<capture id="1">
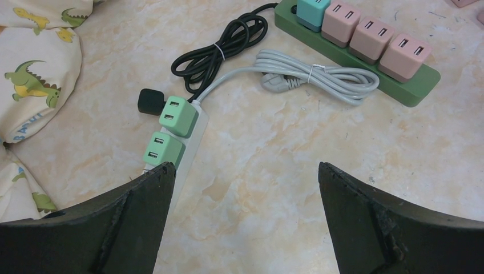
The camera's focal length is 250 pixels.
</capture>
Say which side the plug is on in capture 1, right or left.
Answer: Right
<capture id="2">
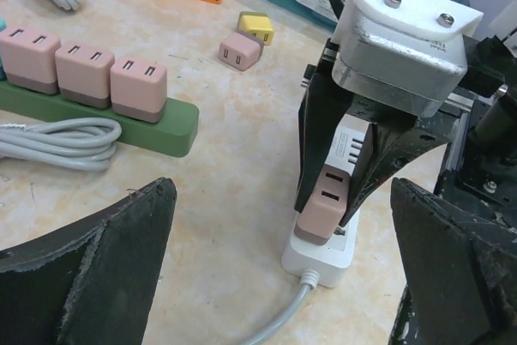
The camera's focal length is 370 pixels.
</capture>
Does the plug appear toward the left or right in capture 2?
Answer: Left
